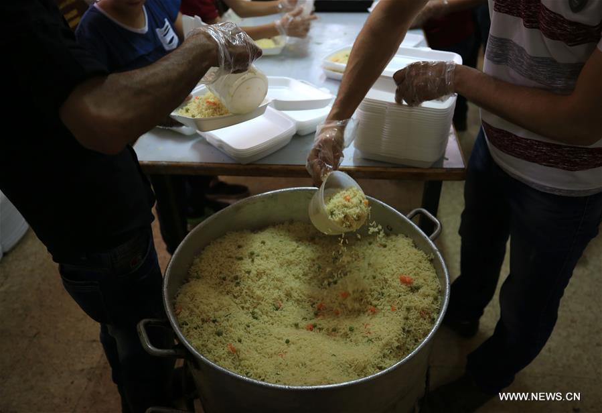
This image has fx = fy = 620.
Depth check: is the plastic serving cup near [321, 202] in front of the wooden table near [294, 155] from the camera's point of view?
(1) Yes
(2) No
1

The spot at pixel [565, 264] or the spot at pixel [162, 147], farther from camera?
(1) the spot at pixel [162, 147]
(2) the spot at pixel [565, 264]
1

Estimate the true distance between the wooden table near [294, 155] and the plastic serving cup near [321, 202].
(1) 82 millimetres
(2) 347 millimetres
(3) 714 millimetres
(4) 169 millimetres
2

